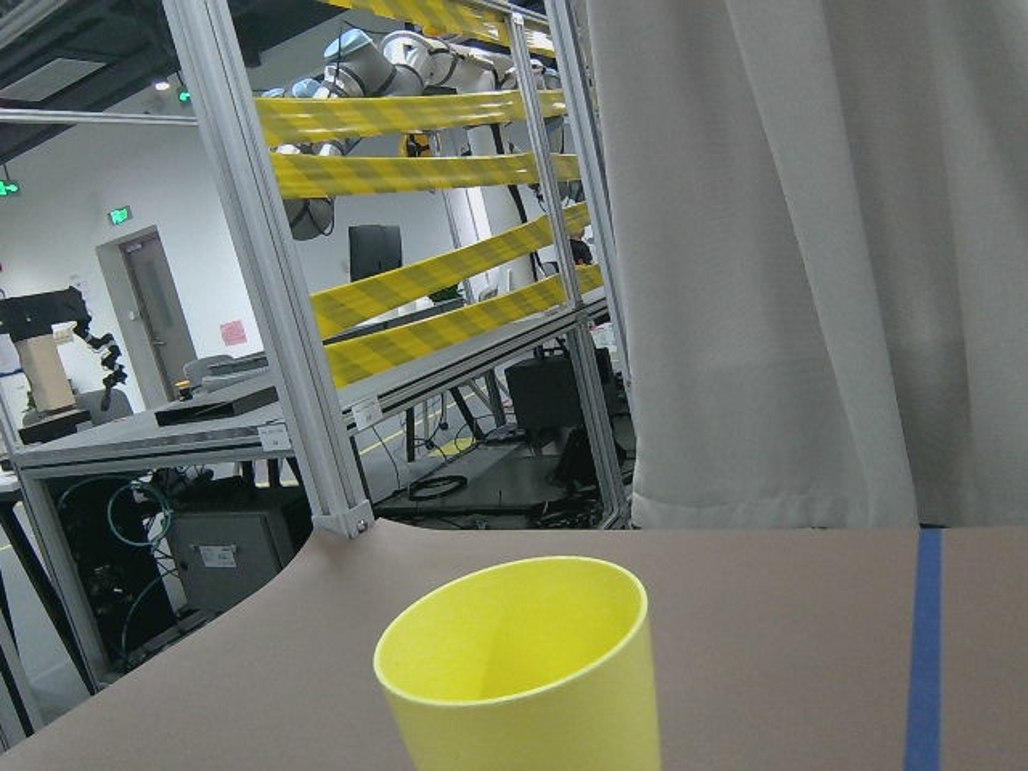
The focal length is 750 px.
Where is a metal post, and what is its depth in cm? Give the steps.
Pixel: (265, 209)
Edges: (243, 273), (297, 258)
Apparent size = √((297 − 243)² + (273 − 258)²) = 56 px
Physical size ≈ 3.9 cm
Depth = focal length × physical size / apparent size = 750 × 3.9 / 56 = 52.2 cm
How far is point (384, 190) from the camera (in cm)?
168.2
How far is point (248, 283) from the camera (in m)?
0.53
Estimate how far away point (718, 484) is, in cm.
104.2
